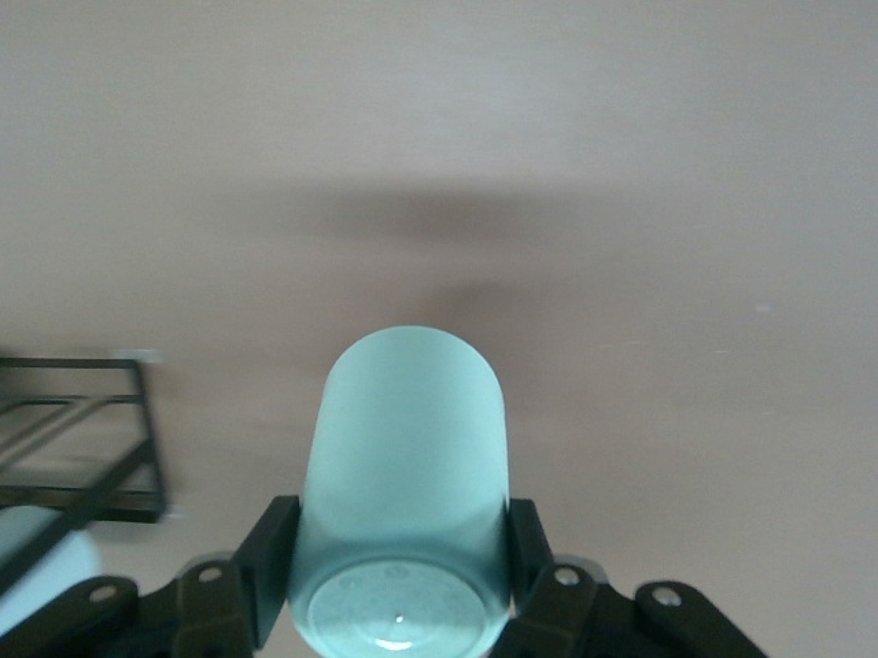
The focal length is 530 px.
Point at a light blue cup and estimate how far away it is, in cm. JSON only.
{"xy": [401, 575], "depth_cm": 11.9}
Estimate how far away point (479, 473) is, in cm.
14.3
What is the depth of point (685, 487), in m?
0.40
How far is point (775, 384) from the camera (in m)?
0.37
